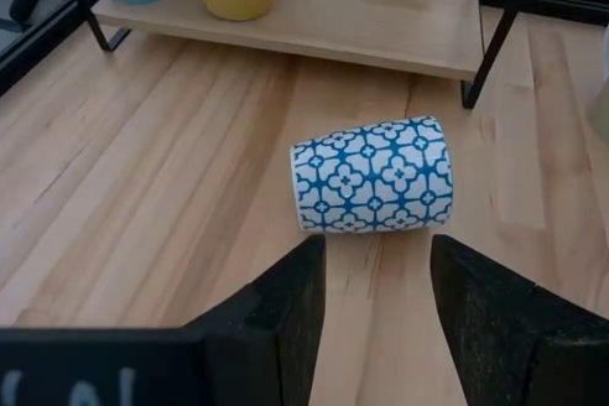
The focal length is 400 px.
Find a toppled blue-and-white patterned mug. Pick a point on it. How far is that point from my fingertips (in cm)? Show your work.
Where the fingertips would meet: pixel (385, 257), depth ≈ 11.0 cm
Toppled blue-and-white patterned mug: pixel (374, 173), depth ≈ 26.5 cm
Ahead = object depth − fingertip depth = 26.5 − 11.0 = 15.5 cm
Right of the fingertips ≈ 0.7 cm
Down from the fingertips ≈ -2.8 cm
Straight-line distance = √(ahead² + right² + down²) = √(15.5² + 0.7² + (-2.8)²) = 15.8 cm
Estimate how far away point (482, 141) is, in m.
0.394
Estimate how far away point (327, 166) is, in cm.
26.8
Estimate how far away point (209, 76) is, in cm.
42.5
